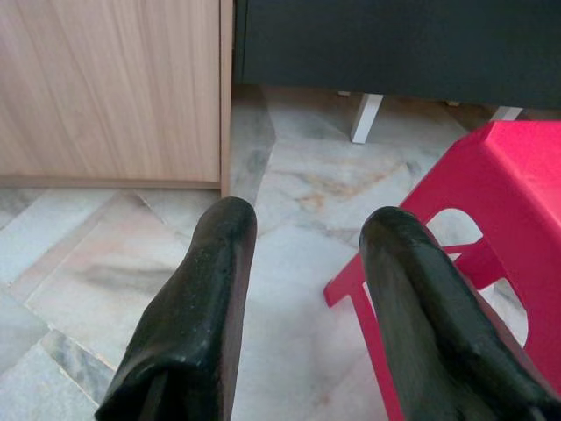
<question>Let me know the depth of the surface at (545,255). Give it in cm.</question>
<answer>About 28.0 centimetres</answer>
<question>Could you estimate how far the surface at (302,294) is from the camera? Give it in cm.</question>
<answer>About 69.1 centimetres</answer>
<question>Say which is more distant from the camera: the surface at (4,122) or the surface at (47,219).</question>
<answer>The surface at (47,219)</answer>
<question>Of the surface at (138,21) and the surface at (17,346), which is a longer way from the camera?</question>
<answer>The surface at (17,346)</answer>
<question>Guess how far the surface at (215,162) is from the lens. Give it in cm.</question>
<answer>About 68.7 centimetres</answer>
